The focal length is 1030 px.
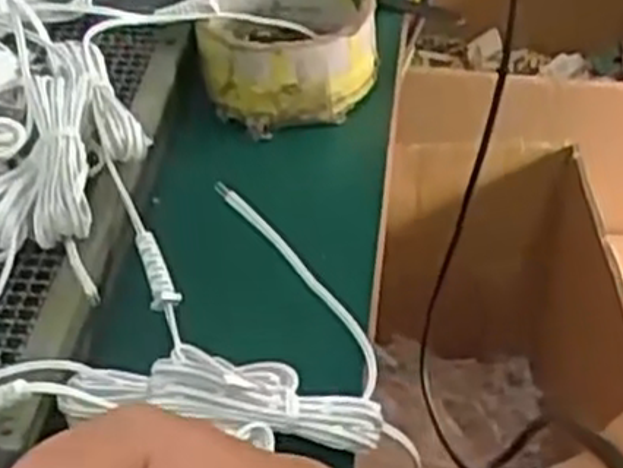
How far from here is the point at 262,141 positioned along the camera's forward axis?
1.498 feet

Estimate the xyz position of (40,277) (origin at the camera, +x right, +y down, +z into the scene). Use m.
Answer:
(-0.096, 0.015, 0.365)

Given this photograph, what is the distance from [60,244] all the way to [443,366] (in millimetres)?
732

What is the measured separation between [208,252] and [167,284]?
0.283 feet

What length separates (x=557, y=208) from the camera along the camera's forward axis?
3.280 feet

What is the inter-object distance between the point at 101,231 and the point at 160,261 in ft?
0.077

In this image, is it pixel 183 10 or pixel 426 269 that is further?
pixel 426 269

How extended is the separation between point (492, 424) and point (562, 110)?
1.172 feet

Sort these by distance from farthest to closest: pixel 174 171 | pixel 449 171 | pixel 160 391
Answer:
pixel 449 171 > pixel 174 171 > pixel 160 391

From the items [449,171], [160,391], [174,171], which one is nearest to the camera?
[160,391]

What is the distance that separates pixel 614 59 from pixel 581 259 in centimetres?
64.5

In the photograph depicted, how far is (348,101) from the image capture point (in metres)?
0.470

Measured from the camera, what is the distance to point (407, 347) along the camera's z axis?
43.03 inches

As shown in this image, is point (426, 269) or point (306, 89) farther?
point (426, 269)

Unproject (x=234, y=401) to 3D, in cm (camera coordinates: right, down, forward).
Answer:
(-2.4, 5.2, 31.7)

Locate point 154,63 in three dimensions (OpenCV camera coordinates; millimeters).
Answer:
(-70, -76, 462)

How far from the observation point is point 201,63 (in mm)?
463

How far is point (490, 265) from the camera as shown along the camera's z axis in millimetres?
1008

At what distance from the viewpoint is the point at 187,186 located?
438 millimetres

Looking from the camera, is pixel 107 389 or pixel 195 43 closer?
pixel 107 389

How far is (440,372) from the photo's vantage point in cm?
104.1

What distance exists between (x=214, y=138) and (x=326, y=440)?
0.576ft

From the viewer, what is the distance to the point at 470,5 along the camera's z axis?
144.7 cm
